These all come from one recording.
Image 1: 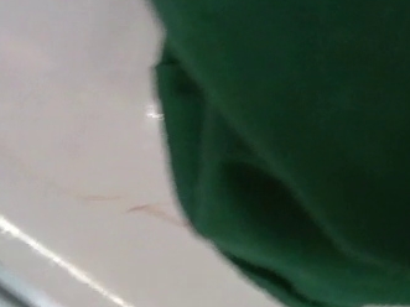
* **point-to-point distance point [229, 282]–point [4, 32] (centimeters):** 11.9
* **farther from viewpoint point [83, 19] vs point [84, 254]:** point [84, 254]
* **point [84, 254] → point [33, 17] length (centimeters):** 8.8
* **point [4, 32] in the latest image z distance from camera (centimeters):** 17.6
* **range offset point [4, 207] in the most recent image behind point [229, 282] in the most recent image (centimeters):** 4.0
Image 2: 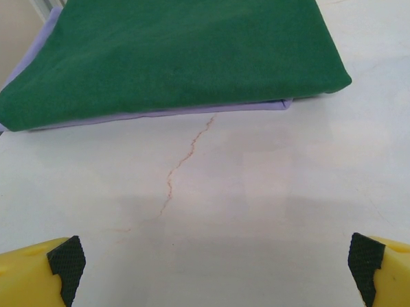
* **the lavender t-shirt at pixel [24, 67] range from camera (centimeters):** 26.9
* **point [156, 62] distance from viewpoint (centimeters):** 21.4
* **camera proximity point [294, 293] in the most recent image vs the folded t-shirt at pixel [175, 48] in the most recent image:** point [294, 293] in the most recent image
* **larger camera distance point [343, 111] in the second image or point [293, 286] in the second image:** point [343, 111] in the second image
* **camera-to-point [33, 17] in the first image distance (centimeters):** 16.9
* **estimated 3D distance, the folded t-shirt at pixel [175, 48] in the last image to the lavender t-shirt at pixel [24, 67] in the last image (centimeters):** 16.4
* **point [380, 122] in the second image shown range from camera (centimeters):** 19.7
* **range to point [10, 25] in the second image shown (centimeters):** 36.2
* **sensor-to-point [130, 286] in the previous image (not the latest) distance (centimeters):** 18.1
